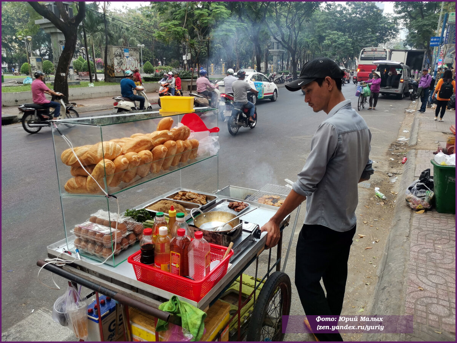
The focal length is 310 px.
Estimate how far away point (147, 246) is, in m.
1.688
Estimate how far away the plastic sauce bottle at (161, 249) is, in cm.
166.2
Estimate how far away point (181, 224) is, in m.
1.739
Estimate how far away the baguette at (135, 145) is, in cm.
213.5
